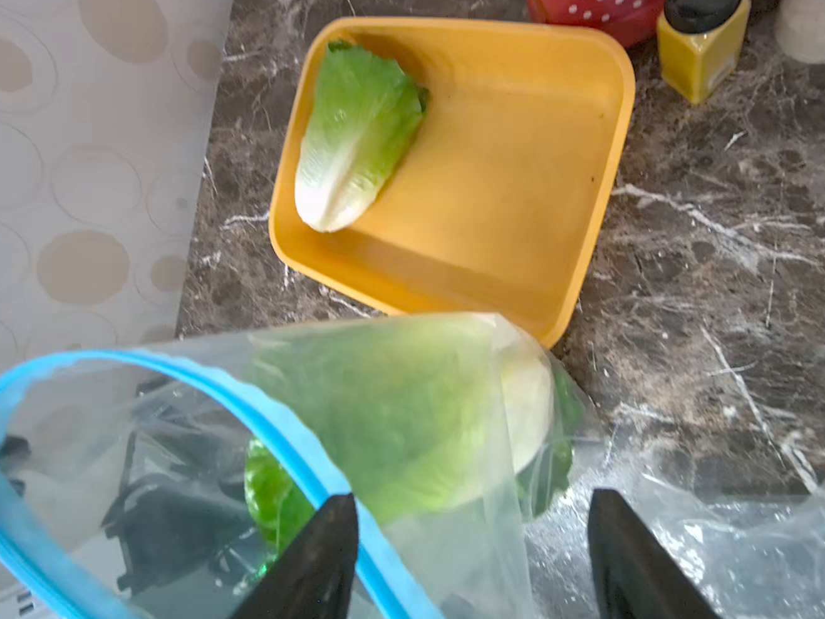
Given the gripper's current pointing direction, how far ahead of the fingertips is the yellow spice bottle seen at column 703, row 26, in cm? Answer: 23.5 cm
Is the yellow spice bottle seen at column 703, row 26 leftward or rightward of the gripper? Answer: right
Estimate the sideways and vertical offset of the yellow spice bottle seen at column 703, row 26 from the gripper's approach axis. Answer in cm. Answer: right 14.1 cm / up 10.0 cm
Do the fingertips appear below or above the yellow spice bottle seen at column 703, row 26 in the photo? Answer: below
